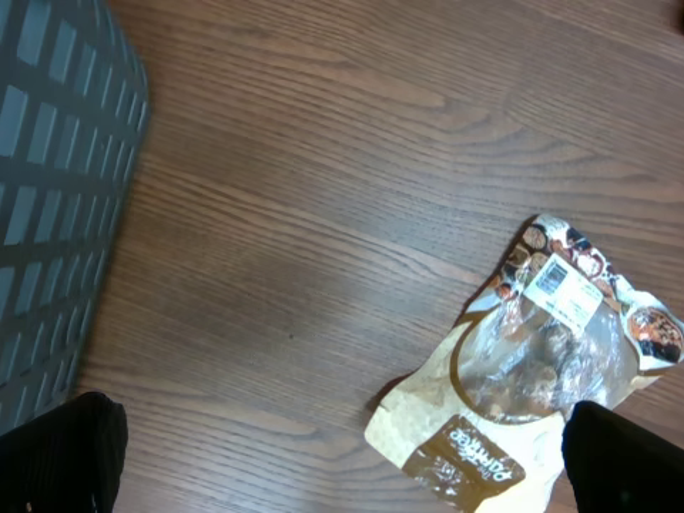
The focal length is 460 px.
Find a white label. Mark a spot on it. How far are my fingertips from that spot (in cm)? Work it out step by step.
Where the fingertips would meet: at (336, 421), depth: about 9.5 cm
White label: at (562, 291), depth: about 34.8 cm
Ahead = object depth - fingertip depth = 34.8 - 9.5 = 25.3 cm
Right of the fingertips: about 16.8 cm
Down from the fingertips: about -0.8 cm
Distance = sqrt(ahead^2 + right^2 + down^2) = sqrt(25.3^2 + 16.8^2 + (-0.8)^2) = 30.4 cm
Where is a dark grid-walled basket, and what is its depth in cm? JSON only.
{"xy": [17, 107], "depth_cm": 18.2}
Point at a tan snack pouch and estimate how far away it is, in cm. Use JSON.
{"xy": [562, 339], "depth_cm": 34.5}
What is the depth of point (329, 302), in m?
0.373
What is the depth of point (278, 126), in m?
0.364
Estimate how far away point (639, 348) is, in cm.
34.9
